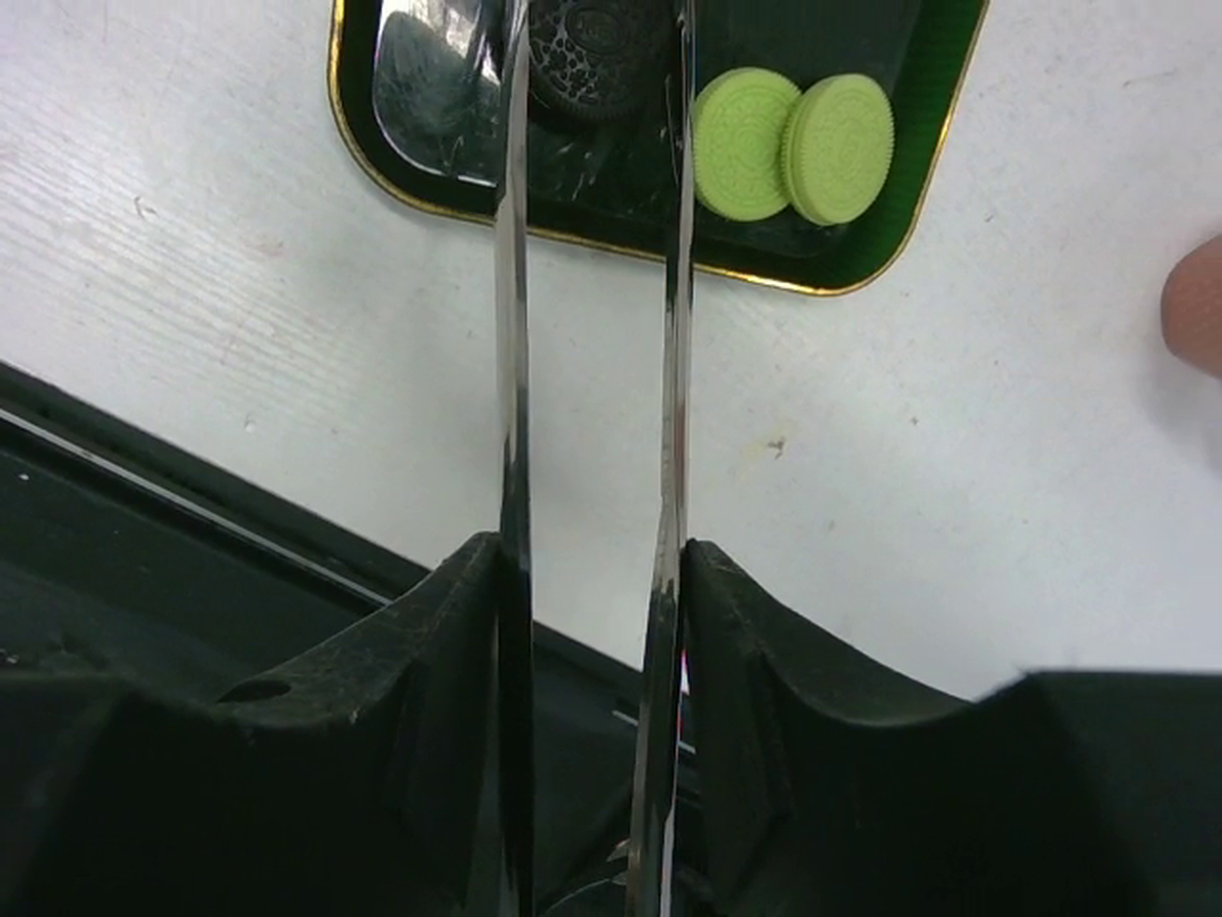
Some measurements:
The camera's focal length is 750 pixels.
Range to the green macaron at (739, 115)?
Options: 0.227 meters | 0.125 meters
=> 0.227 meters
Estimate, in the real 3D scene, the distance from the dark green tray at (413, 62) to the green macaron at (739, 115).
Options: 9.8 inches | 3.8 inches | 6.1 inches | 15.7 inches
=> 3.8 inches
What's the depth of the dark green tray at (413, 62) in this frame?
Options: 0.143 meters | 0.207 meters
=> 0.207 meters
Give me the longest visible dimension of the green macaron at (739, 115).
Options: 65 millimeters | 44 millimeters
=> 44 millimeters
